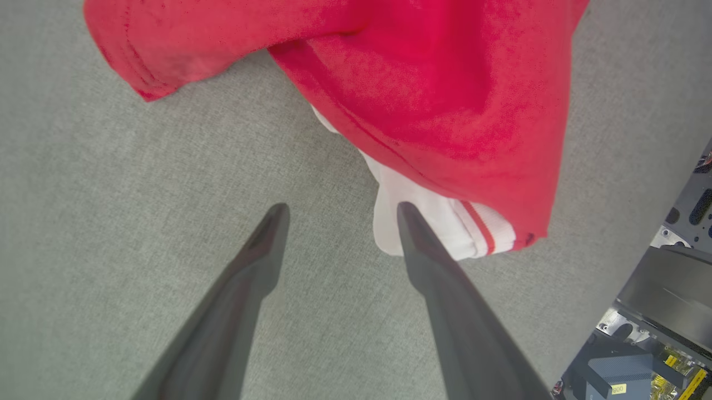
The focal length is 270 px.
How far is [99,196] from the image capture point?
0.164m

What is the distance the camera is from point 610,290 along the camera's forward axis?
172 mm

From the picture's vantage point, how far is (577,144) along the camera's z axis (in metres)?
0.161

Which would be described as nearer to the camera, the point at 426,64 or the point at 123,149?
the point at 426,64

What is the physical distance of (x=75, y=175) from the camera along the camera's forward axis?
0.165 m

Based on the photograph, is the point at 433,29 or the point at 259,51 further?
the point at 259,51

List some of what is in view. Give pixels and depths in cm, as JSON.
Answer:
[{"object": "white sleeve", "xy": [448, 224], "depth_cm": 13.1}, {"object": "red fabric", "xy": [423, 83], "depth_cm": 11.7}]

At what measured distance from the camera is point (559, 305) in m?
0.175

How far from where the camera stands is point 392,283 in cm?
16.4

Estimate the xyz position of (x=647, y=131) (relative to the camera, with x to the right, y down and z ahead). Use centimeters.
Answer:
(18.7, -3.8, 16.4)

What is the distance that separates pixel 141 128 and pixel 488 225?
7.95 inches

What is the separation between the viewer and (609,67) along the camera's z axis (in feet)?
0.517

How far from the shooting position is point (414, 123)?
0.118m

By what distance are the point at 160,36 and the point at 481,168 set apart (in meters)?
0.148

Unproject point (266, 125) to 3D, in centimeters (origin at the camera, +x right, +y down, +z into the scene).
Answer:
(-5.1, -3.7, 15.6)

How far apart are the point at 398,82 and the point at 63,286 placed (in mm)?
246

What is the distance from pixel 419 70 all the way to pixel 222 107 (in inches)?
4.35
